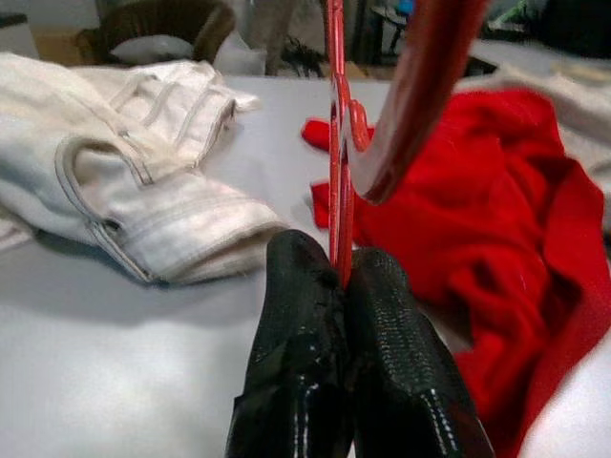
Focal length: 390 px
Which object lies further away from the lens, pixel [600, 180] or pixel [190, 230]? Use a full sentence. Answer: From the camera's viewpoint, the farther of pixel [600, 180] and pixel [190, 230] is pixel [600, 180].
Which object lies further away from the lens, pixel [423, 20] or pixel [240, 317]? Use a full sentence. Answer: From the camera's viewpoint, the farther of pixel [423, 20] and pixel [240, 317] is pixel [240, 317].
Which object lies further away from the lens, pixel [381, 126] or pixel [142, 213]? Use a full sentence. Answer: From the camera's viewpoint, the farther of pixel [381, 126] and pixel [142, 213] is pixel [142, 213].
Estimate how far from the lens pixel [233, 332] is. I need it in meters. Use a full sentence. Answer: Pixel [233, 332] has a depth from the camera of 0.220 m.
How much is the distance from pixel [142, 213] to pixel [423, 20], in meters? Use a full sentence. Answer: Going straight from pixel [142, 213] to pixel [423, 20] covers 0.201 m.
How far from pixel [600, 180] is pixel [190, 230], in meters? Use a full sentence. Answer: The 3D distance between pixel [190, 230] and pixel [600, 180] comes to 0.341 m.
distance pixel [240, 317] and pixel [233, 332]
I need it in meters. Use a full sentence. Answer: The distance separating pixel [240, 317] and pixel [233, 332] is roughly 0.012 m.
